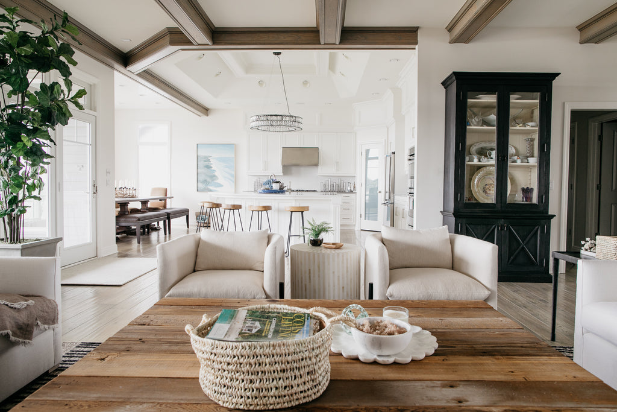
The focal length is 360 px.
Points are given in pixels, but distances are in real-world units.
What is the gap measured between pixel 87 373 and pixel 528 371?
1301mm

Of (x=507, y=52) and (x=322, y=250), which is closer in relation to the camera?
(x=322, y=250)

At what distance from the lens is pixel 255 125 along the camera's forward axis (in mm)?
6375

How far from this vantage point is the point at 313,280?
111 inches

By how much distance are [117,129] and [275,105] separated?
436cm

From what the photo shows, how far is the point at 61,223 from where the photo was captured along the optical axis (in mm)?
4520

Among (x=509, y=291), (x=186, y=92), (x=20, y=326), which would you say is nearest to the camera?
(x=20, y=326)

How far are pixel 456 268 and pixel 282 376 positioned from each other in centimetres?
227

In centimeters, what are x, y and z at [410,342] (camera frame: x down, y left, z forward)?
(48, -36, 125)

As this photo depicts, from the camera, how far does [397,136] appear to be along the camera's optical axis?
7227 mm

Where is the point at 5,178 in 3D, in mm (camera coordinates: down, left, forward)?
(-209, 2333, 2744)

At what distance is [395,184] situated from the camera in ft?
23.7

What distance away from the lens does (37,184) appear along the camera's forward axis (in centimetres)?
289

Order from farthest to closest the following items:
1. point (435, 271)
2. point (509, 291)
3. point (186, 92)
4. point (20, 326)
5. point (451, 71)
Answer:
point (186, 92)
point (451, 71)
point (509, 291)
point (435, 271)
point (20, 326)

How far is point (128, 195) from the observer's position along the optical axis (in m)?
7.51

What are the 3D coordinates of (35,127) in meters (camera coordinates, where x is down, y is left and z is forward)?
(-0.60, 2.07, 2.71)

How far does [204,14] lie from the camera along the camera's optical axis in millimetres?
4164

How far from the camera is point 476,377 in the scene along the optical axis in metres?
1.03

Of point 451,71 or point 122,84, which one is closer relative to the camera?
point 451,71

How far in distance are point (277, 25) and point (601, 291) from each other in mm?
4277

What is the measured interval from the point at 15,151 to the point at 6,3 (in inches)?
76.2

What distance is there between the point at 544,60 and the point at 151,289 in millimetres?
5342
